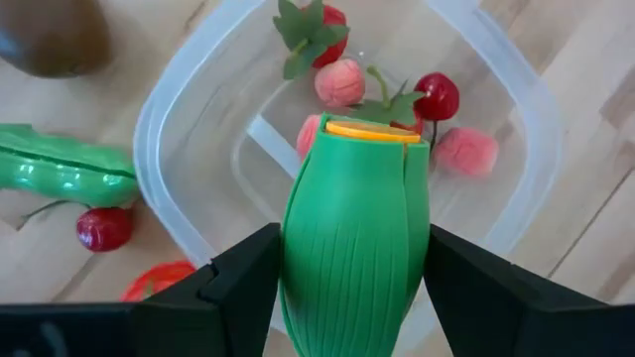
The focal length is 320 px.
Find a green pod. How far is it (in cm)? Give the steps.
Pixel: (60, 174)
Edge pixels: (60, 199), (73, 139)
Span in pixels = √((73 - 60)² + (199 - 139)²) = 61 px
True span ≈ 3.0 cm
Depth = focal length × true span / span in pixels = 320 × 3.0 / 61 = 15.7 cm
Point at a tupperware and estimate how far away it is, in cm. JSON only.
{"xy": [149, 139], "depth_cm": 13.6}
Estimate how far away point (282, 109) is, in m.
0.182
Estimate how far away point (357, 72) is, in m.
0.164
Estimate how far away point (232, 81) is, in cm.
18.3
